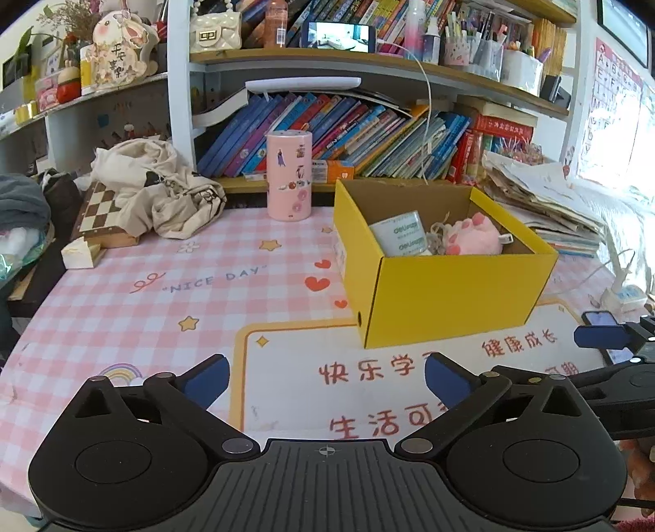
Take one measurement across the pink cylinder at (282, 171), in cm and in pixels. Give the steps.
Physical size ≈ 8.4 cm
Opposite edges: (265, 171), (312, 171)
Apparent size = 312 - 265 = 47 px
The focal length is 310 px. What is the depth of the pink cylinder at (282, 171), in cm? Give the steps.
Depth = focal length × physical size / apparent size = 310 × 8.4 / 47 = 55.4 cm
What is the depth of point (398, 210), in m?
0.46
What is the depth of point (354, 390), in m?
0.29
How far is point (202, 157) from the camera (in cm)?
61.5
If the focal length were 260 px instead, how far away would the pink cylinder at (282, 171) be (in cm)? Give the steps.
Depth = focal length × physical size / apparent size = 260 × 8.4 / 47 = 46.5 cm
